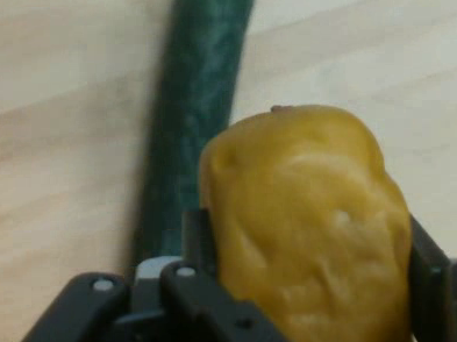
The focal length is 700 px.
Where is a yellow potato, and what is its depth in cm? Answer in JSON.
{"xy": [308, 223], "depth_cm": 14.5}
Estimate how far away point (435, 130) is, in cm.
35.4
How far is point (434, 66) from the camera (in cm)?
36.0
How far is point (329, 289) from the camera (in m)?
0.141
